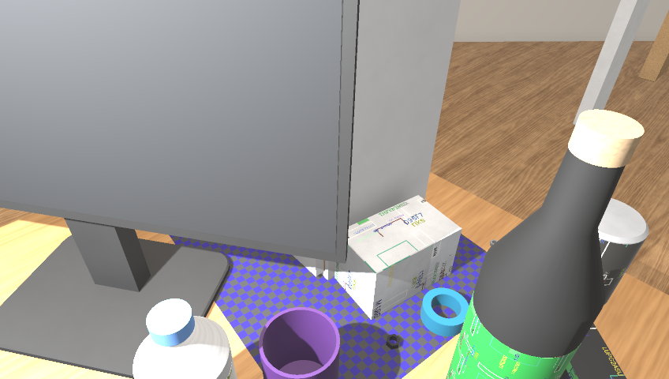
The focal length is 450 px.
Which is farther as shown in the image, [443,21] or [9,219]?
[9,219]

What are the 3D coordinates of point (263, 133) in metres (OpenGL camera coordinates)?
(-0.052, 0.040, -0.326)

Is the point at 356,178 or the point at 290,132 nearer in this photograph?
the point at 290,132

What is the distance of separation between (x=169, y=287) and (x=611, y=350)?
0.48 metres

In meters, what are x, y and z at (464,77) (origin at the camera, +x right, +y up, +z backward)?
(0.727, 0.626, -2.511)

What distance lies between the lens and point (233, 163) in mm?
348

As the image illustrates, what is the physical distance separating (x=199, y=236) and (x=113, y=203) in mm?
83

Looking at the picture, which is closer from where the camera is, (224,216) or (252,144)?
(252,144)

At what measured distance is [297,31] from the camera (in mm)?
275

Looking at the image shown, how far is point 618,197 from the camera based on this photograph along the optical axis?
1675 mm

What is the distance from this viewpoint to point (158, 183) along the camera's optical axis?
37.8 centimetres

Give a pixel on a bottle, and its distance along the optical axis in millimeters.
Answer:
[548, 264], 263 millimeters

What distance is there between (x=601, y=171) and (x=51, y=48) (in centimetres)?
36.0

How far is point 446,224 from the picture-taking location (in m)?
0.50

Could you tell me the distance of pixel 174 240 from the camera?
58.0 centimetres

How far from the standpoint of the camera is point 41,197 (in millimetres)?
420

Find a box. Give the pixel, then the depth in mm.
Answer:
[397, 255], 461 mm

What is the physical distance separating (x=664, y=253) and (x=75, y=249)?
165.9 centimetres

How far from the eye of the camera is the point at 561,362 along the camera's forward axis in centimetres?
29.8
